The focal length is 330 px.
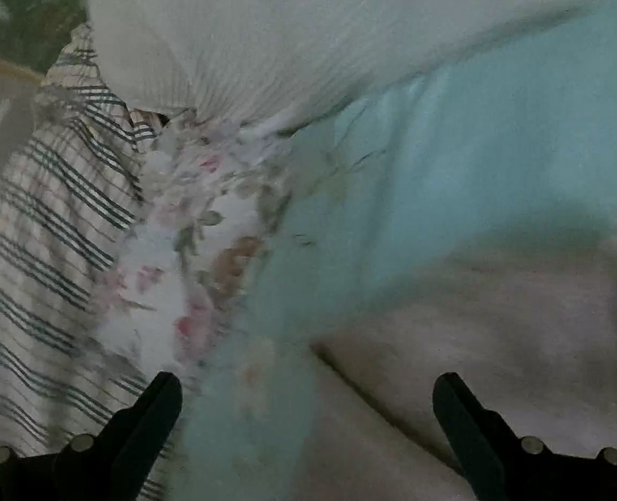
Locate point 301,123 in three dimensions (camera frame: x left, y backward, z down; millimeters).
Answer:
(8, -355, -145)

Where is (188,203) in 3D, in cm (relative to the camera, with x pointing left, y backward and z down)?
(16.1, -42.1, -6.6)

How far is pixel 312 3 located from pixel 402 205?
16.1 centimetres

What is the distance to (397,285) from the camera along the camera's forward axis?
187 mm

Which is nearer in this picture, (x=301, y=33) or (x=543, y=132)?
(x=543, y=132)

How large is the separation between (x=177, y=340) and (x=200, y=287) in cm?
8.9

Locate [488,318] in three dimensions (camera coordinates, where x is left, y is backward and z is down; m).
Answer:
(-0.082, -0.132, 0.029)

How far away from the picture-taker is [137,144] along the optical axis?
0.49 metres

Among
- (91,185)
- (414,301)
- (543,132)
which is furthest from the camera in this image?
(91,185)

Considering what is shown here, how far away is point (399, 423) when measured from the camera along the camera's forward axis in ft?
0.50

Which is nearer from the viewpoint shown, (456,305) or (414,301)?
(456,305)

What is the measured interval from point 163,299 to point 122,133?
0.30 meters

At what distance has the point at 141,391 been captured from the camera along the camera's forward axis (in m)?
0.47

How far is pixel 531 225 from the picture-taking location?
0.403 ft

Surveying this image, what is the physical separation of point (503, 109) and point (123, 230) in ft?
1.75

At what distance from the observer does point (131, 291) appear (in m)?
0.42

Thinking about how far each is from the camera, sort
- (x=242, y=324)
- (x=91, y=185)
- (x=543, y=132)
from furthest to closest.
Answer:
1. (x=91, y=185)
2. (x=242, y=324)
3. (x=543, y=132)

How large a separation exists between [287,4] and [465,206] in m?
0.19

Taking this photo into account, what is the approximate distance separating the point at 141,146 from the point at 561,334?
59.2 centimetres

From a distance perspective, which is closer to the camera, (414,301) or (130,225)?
(414,301)

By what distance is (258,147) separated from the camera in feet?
1.34

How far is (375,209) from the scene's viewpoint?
0.22 meters

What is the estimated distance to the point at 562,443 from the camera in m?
0.08
